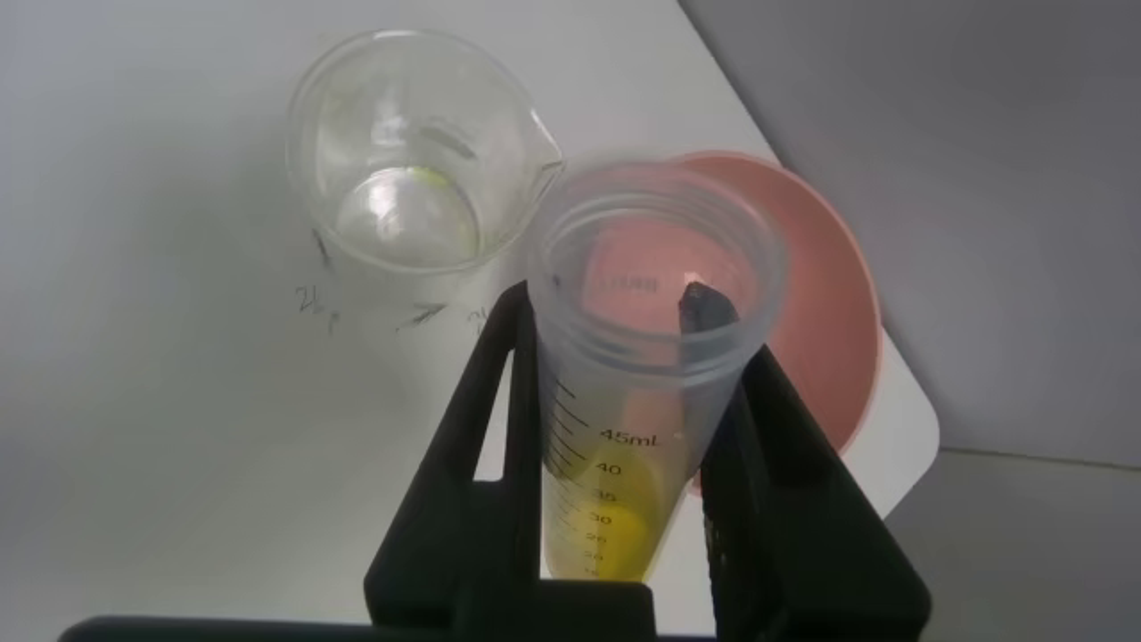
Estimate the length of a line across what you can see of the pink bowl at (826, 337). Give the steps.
Actual size ≈ 12.8 cm
Opposite edges: (743, 154), (868, 404)
Size in pixels = √((868 - 743)² + (404 - 154)²) = 280 px
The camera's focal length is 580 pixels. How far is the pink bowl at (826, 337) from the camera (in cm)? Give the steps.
Distance = focal length × actual size / size in pixels = 580 × 12.8 / 280 = 26.5 cm
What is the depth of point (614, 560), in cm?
12.1
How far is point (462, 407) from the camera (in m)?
0.090
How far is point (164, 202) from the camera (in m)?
0.248
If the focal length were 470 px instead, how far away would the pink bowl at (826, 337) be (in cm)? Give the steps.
Distance = focal length × actual size / size in pixels = 470 × 12.8 / 280 = 21.5 cm
